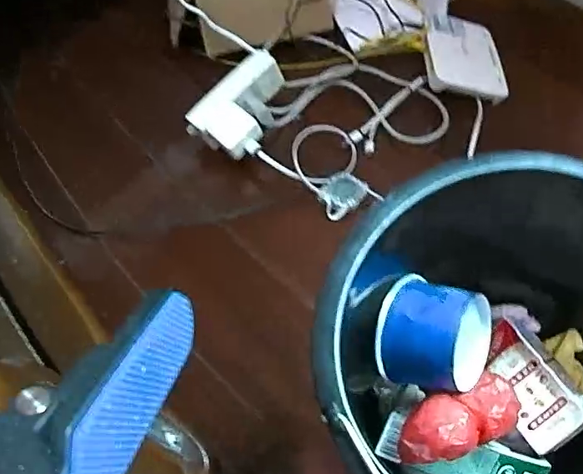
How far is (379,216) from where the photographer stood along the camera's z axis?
0.934 feet

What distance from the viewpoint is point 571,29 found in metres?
0.646

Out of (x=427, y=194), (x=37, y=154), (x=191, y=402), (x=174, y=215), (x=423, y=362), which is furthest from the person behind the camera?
(x=37, y=154)

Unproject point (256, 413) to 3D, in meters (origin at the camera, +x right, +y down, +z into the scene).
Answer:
(-0.039, 0.171, 0.475)

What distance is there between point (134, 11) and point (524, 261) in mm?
763

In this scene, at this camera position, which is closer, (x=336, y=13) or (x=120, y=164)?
(x=120, y=164)

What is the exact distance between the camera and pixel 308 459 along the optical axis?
44.7cm

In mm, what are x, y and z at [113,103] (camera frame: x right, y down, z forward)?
(-268, -183, 701)

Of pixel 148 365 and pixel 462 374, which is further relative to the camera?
pixel 462 374

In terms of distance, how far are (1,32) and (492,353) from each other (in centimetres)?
100.0

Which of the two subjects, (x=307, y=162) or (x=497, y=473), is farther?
(x=307, y=162)

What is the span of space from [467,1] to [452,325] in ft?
2.133

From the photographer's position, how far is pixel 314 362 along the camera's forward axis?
248 mm

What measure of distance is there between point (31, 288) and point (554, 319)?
1.593 ft

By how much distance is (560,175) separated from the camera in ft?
0.946

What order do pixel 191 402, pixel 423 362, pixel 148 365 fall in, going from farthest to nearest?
pixel 191 402
pixel 423 362
pixel 148 365

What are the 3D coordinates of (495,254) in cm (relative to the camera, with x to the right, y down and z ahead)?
(15.8, 1.7, 38.0)

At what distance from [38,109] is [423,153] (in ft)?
1.905

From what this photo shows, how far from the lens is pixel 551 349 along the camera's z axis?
38.3 centimetres

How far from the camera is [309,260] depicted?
0.550 metres

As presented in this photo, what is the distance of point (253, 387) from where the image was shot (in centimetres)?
48.8

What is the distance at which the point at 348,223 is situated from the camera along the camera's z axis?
0.564 meters

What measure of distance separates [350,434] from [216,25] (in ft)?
1.823
